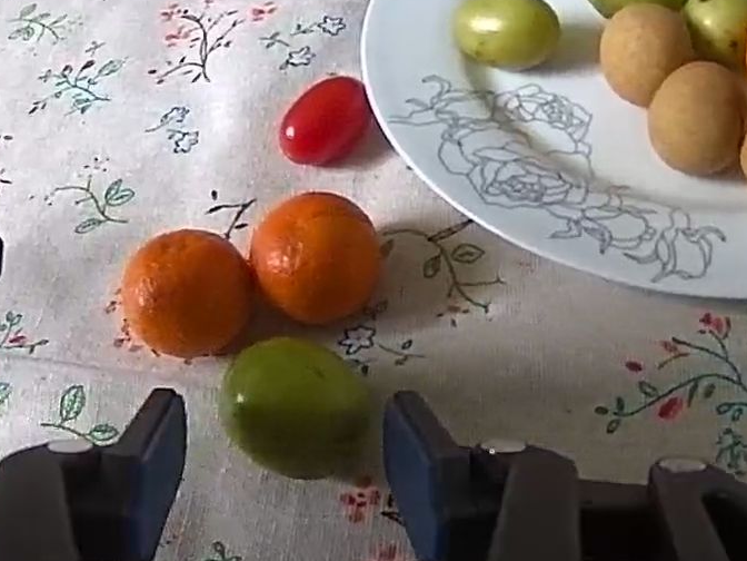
Claim one: the green oval fruit at (497, 27) sits left of the small orange at (318, 257). Claim two: the green oval fruit at (497, 27) sits right of the small orange at (318, 257). Which claim is false, the first claim or the second claim?
=> The first claim.
If the image were mirrored left-to-right, which side would the green oval fruit at (497, 27) be on relative to the small orange at (318, 257), left or right?
=> Left.
